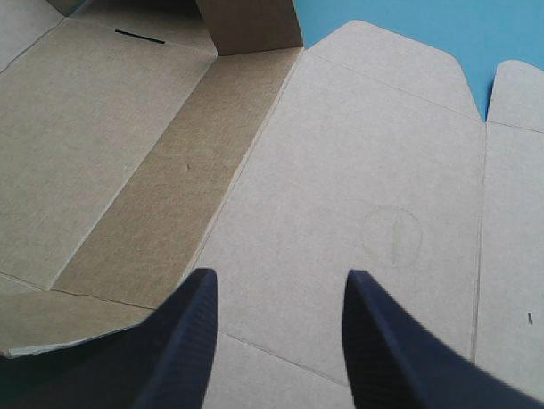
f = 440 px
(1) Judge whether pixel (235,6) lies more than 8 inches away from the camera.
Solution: yes
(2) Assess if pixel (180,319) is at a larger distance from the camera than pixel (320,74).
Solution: no
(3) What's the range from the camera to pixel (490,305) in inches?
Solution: Somewhere near 11.9 inches.
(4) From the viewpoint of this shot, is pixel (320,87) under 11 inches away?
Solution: no
